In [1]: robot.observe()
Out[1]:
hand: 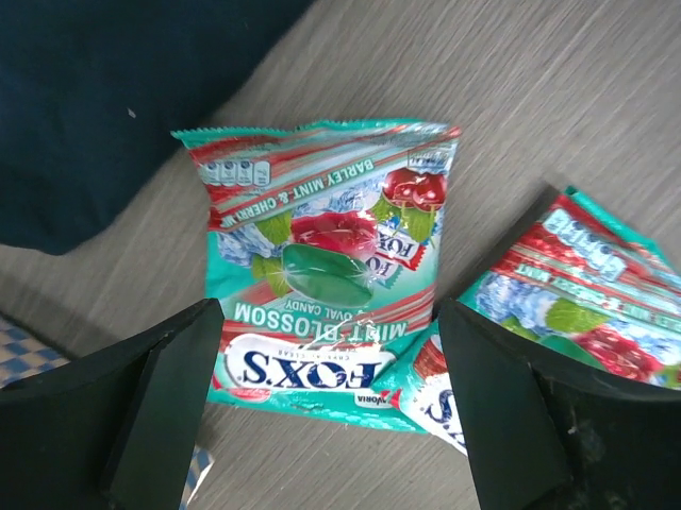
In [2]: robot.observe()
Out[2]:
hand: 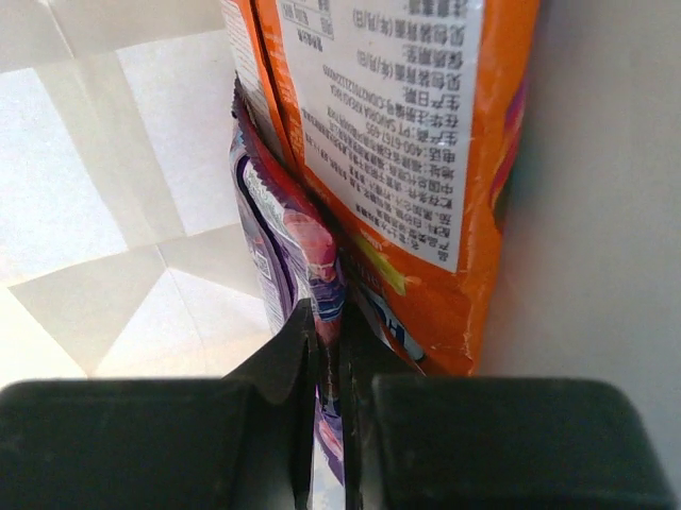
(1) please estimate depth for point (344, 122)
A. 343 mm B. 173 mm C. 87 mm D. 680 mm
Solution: C.
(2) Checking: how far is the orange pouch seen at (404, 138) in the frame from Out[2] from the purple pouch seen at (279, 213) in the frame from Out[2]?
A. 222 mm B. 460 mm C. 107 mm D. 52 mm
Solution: D.
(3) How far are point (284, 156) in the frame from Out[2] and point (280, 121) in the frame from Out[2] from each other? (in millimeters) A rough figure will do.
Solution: 12 mm.
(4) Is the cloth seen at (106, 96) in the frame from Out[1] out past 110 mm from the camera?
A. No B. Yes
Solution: B.
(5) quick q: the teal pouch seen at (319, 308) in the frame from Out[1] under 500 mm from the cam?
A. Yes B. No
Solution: A.
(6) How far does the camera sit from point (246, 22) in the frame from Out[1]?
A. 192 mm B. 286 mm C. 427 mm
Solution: A.
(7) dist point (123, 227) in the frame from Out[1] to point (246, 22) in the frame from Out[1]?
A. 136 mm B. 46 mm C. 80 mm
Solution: A.
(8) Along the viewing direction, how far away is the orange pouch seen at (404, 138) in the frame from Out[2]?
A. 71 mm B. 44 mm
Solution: A.
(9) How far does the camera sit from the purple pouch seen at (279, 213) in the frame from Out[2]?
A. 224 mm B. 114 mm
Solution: B.
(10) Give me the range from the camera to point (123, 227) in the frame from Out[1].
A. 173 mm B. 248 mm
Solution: B.
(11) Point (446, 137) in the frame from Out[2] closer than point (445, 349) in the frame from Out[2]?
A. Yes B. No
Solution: A.
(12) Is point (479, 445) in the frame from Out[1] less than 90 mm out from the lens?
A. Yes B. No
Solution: B.
